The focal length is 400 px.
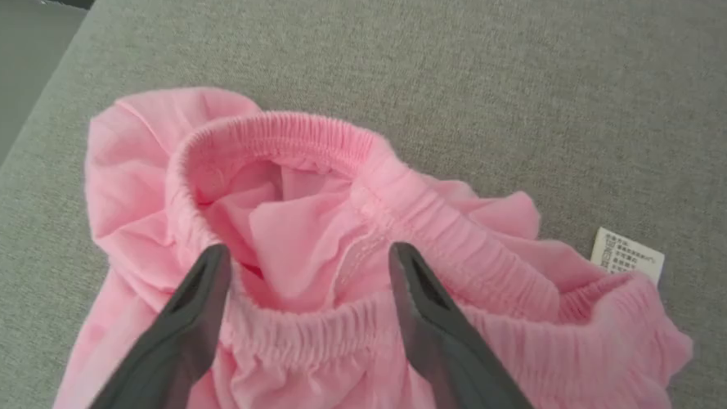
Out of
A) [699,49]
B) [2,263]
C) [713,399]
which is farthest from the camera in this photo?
[699,49]

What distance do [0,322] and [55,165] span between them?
0.271ft

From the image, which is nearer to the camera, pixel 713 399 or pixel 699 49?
pixel 713 399

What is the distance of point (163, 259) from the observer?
12.7 centimetres

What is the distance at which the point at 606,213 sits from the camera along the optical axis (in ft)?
0.60

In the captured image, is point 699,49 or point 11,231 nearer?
point 11,231

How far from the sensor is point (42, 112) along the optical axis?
213mm

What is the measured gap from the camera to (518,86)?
0.21 metres

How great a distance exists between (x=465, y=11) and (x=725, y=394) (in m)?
0.21

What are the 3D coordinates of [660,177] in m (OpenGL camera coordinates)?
(0.134, 0.012, -0.191)

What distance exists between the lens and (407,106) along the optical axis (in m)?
0.20

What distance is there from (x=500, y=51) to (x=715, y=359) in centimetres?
16.4

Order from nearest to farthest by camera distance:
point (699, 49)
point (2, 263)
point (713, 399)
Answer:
point (713, 399), point (2, 263), point (699, 49)

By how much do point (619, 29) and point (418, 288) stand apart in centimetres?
21.7

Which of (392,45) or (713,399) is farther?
(392,45)

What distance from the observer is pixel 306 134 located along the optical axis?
0.511 feet

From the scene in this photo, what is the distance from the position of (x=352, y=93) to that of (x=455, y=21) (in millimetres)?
73

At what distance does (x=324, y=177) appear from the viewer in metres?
0.16

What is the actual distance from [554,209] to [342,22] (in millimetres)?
146

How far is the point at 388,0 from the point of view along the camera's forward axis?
22.8 centimetres

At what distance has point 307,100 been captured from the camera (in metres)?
0.20

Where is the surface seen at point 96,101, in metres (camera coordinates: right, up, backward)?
(-0.149, 0.058, -0.209)

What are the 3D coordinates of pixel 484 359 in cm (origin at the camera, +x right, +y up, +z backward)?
(2.1, -2.7, -7.2)
